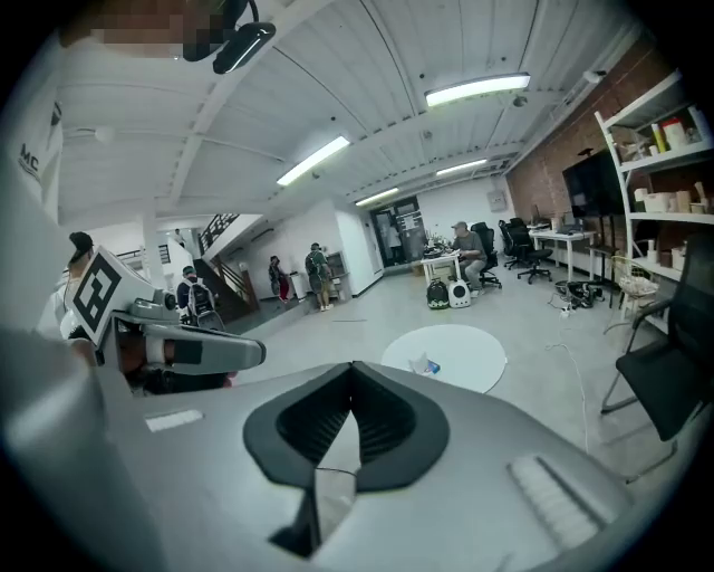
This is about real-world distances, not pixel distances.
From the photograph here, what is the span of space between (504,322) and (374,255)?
14.689 ft

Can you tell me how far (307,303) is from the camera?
452.3 cm

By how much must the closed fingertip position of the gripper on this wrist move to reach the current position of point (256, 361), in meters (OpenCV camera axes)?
(-0.080, 0.018, 0.021)

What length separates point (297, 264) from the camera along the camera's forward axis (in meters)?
5.016

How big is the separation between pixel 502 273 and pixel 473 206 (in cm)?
270.9

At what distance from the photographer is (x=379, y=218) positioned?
5.934m

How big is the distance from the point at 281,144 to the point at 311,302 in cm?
373.4

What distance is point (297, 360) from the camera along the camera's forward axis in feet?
7.106

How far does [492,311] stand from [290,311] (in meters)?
4.102

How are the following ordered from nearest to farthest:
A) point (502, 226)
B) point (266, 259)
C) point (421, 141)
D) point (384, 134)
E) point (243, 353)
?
point (243, 353) → point (384, 134) → point (421, 141) → point (502, 226) → point (266, 259)

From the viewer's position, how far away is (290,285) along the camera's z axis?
5114mm

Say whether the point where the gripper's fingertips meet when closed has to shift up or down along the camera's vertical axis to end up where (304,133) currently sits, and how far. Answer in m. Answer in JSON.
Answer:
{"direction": "up", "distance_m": 2.066}

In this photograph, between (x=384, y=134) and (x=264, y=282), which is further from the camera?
(x=264, y=282)

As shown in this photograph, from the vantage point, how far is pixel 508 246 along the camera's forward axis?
313.6cm

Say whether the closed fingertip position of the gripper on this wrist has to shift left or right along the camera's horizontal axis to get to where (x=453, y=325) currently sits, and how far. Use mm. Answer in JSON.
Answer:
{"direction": "right", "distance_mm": 535}

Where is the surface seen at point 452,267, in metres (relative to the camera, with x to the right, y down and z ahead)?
(1.766, -0.242, 2.826)

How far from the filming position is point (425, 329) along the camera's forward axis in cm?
89.0

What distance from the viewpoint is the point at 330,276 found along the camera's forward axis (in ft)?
14.620

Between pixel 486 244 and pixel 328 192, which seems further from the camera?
pixel 328 192

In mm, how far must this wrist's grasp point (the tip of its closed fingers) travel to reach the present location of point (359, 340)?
2348

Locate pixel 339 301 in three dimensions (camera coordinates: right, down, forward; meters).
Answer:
(-0.439, 0.560, 4.625)

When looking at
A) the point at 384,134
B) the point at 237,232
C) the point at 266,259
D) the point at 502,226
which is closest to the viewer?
the point at 384,134

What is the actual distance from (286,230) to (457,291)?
4.858 m

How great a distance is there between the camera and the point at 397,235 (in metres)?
5.842

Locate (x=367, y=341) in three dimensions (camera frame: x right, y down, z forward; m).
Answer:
(0.165, 0.828, 2.230)

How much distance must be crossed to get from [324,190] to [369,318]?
325.3 cm
